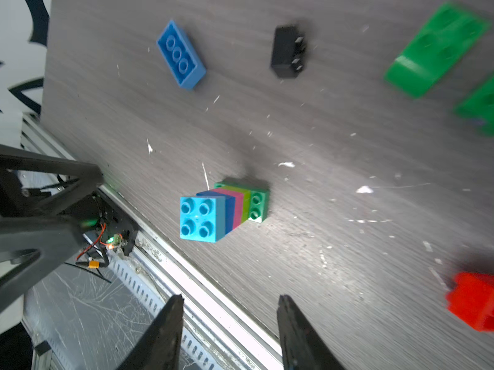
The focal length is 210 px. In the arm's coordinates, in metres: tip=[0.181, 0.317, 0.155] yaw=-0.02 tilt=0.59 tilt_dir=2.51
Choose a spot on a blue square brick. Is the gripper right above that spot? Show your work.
Blue square brick: at (229, 199)
Going straight down, the gripper lands at: (301, 220)
Gap right in the image ≈ -0.045 m
Gap up in the image ≈ 0.029 m
Image right, in the arm's axes = (cos(yaw), sin(yaw)) = (cos(-0.02), sin(-0.02)) = (1.000, -0.020)
Image up, in the arm's axes = (-sin(yaw), cos(yaw)) = (0.020, 1.000)
Move = gap right · image right + gap up · image up = -0.045 · (1.000, -0.020) + 0.029 · (0.020, 1.000) = (-0.044, 0.030) m
New position = tip + move = (0.181, 0.317) + (-0.044, 0.030) = (0.137, 0.347) m
Length of the move = √((-0.044)² + 0.030²) = 0.053 m
Lined up (within 0.02 m)? 0.053 ≥ 0.02, so no
